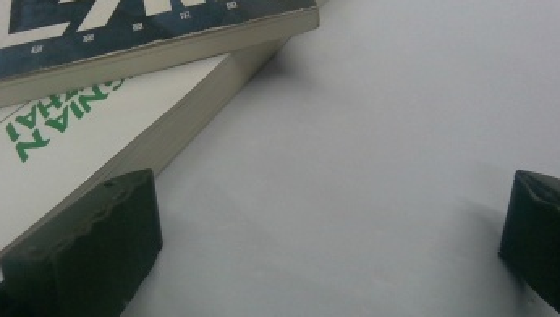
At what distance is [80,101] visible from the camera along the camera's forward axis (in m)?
0.10

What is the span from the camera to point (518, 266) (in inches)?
3.07

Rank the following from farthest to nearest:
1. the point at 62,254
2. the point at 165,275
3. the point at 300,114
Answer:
the point at 300,114 → the point at 165,275 → the point at 62,254

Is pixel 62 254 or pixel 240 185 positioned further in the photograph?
pixel 240 185

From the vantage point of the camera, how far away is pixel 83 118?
0.09 meters

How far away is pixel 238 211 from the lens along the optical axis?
101 millimetres

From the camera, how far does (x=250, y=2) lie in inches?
4.00

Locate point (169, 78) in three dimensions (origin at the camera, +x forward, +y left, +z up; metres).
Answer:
(0.100, 0.031, 0.022)

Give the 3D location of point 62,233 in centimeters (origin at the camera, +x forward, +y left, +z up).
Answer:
(6.0, 3.6, -1.2)

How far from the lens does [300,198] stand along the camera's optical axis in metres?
0.10

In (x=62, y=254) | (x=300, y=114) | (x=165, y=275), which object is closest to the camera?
(x=62, y=254)

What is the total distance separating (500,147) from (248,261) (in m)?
0.09

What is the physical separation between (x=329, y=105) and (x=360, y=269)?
0.05 meters

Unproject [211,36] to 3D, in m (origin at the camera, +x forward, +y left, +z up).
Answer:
(0.098, 0.019, 0.034)

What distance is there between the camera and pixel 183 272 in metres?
0.09

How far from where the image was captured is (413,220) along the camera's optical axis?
0.320 feet

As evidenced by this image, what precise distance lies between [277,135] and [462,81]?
6.7 cm

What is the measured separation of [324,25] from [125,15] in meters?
0.07

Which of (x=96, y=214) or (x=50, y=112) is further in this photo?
(x=50, y=112)

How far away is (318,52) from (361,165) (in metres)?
0.05

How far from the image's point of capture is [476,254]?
0.09m

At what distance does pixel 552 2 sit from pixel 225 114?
13.8cm

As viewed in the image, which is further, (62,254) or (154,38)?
(154,38)
